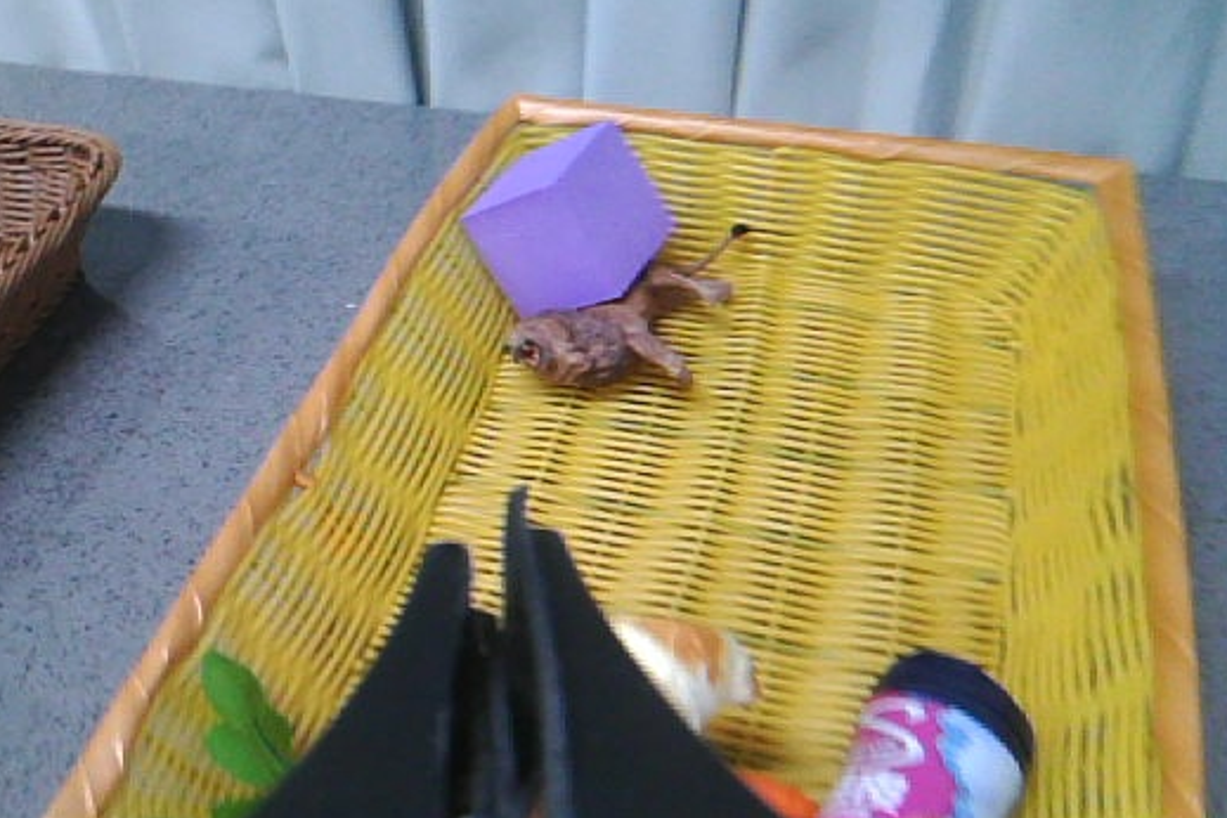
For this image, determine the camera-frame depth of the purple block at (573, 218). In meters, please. Approximately 0.485 m
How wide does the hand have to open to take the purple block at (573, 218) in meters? Approximately 0.080 m
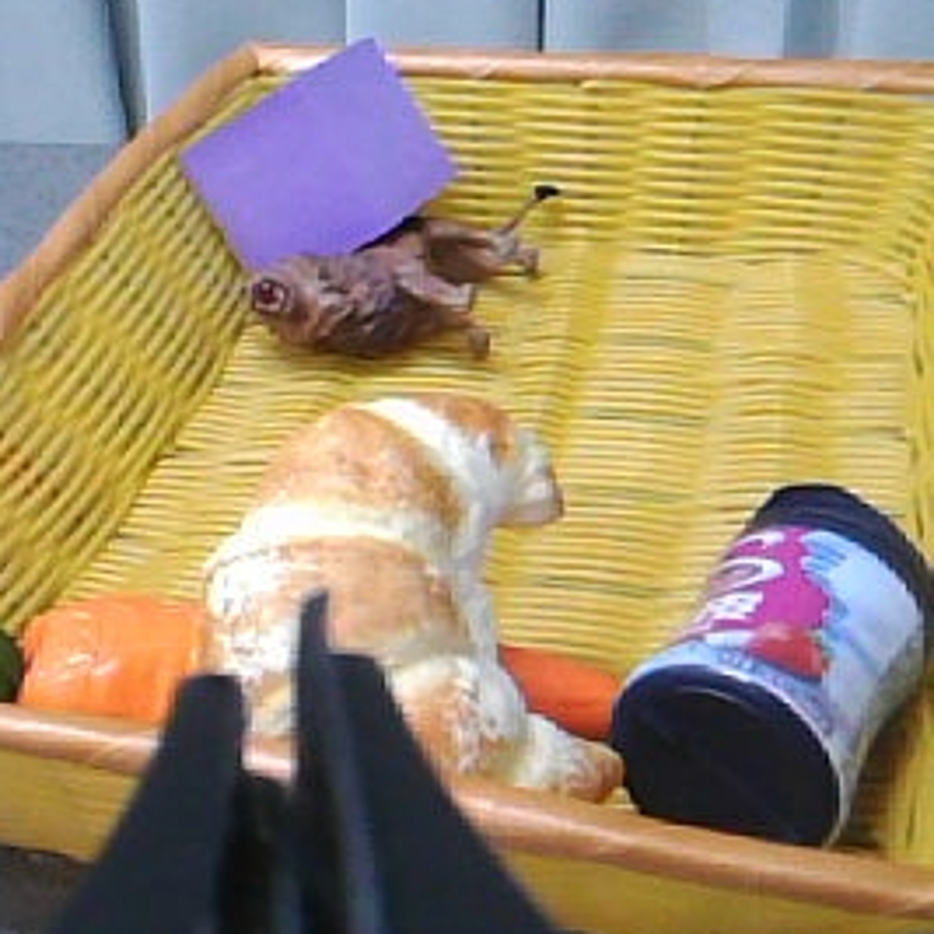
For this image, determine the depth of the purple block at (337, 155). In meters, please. Approximately 0.567 m
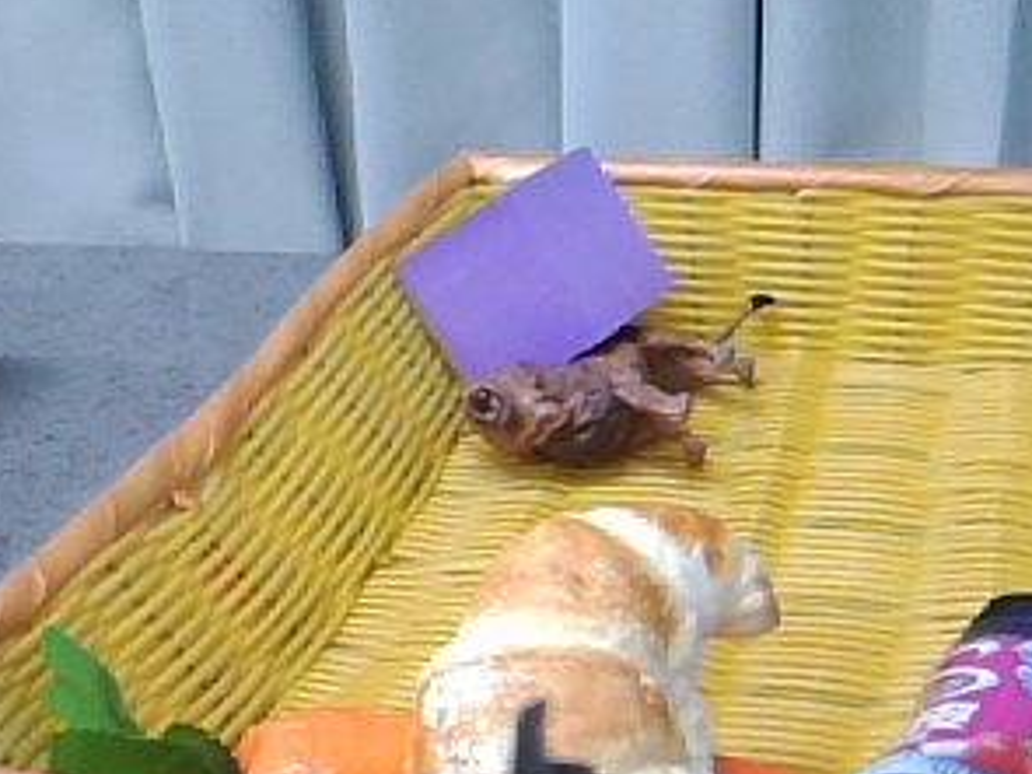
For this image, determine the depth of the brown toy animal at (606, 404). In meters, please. Approximately 0.544 m
